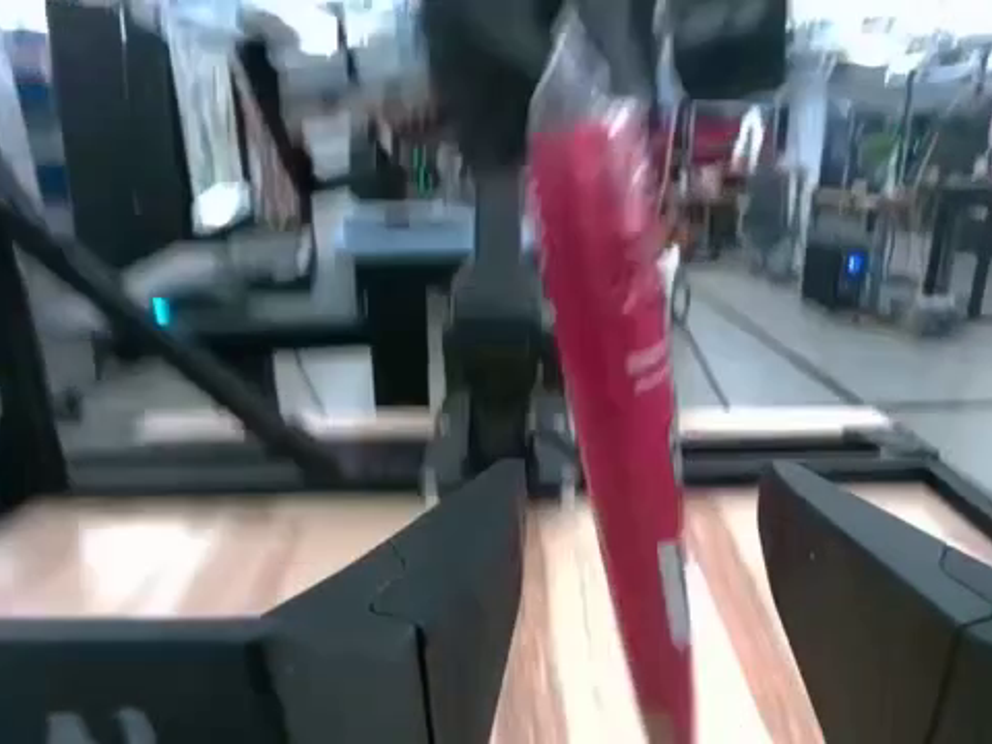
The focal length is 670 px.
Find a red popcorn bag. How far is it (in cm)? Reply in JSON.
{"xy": [590, 174], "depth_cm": 13.7}
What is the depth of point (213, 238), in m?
1.26
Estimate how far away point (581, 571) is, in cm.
44.4
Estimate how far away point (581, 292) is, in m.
0.14
